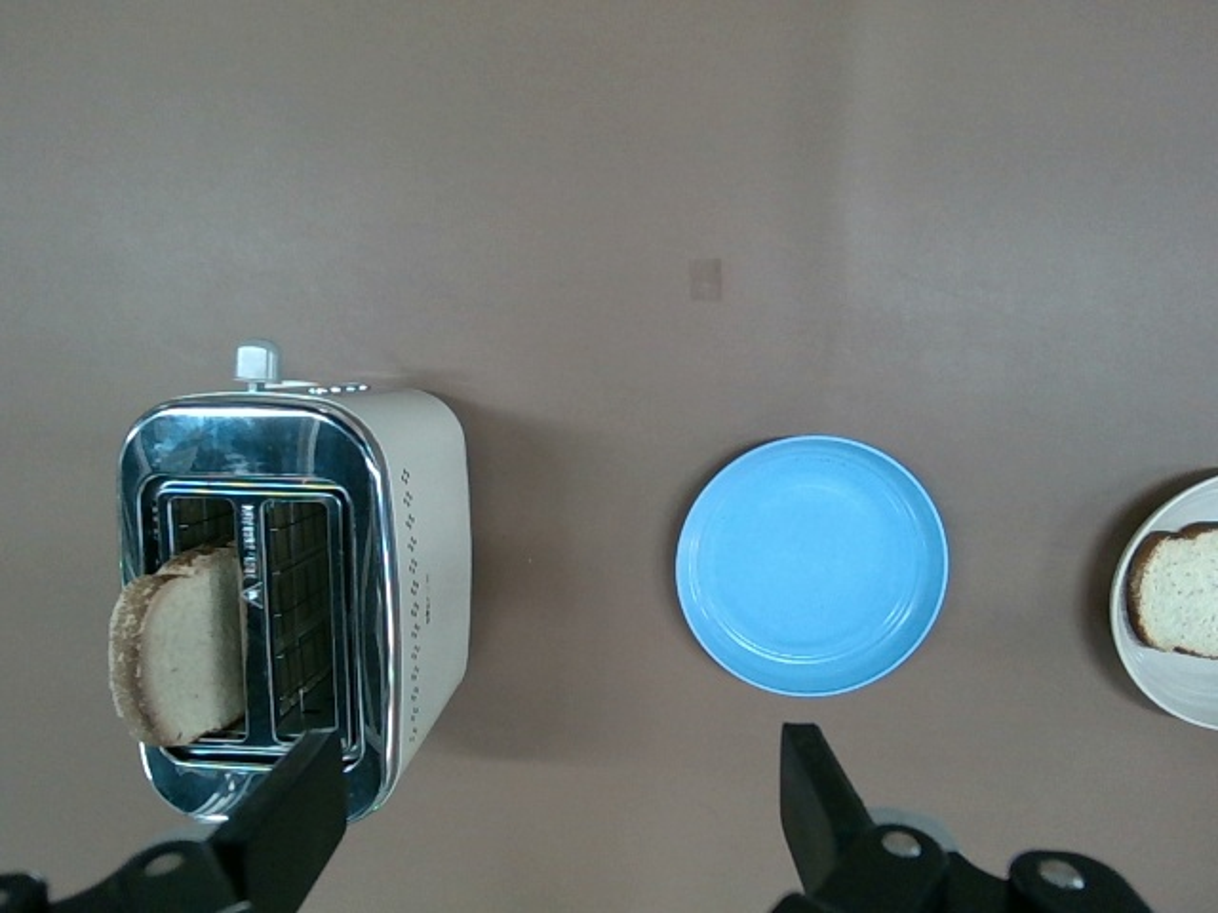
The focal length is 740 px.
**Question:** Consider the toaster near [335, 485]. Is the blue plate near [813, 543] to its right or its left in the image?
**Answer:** Right

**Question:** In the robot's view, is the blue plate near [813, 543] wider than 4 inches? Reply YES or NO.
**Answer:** YES

